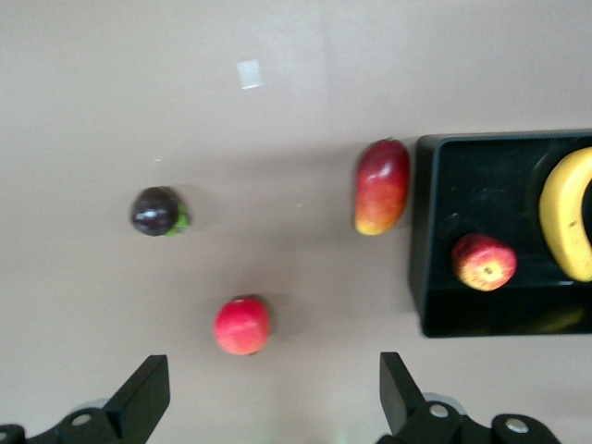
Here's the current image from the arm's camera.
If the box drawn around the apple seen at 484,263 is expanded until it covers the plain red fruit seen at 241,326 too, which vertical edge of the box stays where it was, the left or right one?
right
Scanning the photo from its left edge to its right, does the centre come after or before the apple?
before
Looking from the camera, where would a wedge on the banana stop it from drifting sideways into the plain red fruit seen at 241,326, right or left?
left
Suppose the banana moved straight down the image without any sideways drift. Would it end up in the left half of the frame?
no
